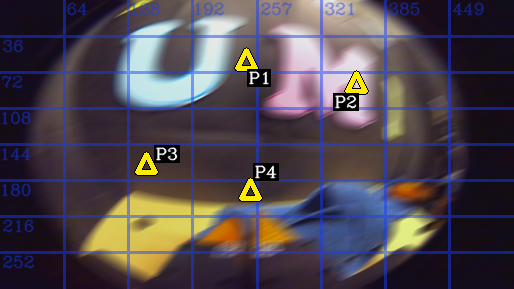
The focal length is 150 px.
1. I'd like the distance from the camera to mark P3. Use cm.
32.5 cm
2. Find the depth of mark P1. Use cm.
29.3 cm
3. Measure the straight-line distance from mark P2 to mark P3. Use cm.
71.4 cm
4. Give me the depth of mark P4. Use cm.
41.5 cm
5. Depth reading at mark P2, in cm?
35.5 cm
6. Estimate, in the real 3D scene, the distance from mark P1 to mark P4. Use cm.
40.6 cm
